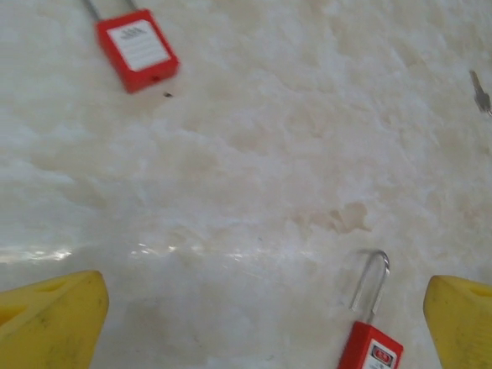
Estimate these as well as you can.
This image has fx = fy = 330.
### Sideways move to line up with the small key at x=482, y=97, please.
right 26.5 centimetres

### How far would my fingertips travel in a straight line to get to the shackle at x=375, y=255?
22.5 centimetres

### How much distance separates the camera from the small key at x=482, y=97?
40.0 centimetres

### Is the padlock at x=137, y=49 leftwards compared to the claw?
yes

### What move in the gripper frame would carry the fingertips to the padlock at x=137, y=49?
left 8.6 centimetres, up 4.8 centimetres and forward 16.2 centimetres

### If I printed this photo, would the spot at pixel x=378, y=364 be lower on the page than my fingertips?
yes

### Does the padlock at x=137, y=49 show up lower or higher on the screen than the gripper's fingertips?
higher

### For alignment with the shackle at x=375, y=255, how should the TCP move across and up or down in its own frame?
right 9.8 centimetres and down 12.4 centimetres

